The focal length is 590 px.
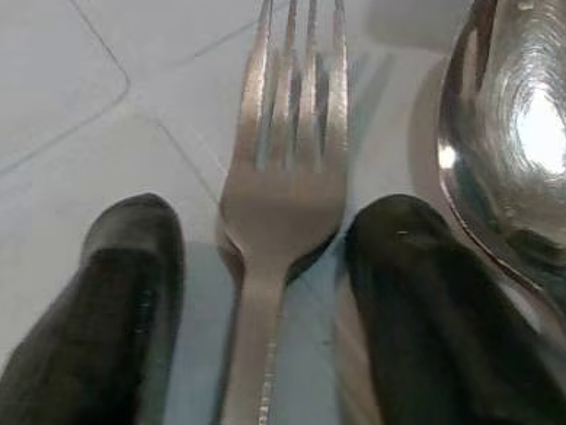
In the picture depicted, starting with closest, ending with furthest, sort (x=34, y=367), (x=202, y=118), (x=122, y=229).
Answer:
(x=34, y=367) < (x=122, y=229) < (x=202, y=118)

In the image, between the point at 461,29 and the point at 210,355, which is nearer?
the point at 210,355

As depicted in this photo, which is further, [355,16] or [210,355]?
[355,16]

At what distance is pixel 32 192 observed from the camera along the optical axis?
115 millimetres

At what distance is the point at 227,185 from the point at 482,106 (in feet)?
0.169

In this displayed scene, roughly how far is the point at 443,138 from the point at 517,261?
2.9 centimetres

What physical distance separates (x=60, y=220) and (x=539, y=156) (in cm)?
9.0

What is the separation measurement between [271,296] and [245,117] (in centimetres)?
4.4

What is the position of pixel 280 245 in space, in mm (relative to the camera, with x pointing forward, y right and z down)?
(104, -1, 6)

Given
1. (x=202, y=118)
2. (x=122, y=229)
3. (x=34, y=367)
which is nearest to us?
(x=34, y=367)

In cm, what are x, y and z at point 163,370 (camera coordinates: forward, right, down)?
(7.4, -1.5, 2.0)

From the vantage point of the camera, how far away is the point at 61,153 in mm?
120

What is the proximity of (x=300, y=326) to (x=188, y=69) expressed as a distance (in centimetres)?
6.5

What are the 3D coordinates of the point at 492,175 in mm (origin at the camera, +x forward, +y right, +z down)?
(112, 38, -7)

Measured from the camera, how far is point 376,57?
0.433 ft

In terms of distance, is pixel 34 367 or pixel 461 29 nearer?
pixel 34 367

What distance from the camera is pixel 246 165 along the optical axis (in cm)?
11.8

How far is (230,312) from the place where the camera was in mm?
105

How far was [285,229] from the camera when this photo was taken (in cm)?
10.6

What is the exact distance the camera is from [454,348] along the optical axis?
0.219 feet

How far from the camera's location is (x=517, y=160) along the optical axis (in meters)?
0.112

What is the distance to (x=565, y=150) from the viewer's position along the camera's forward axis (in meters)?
0.111
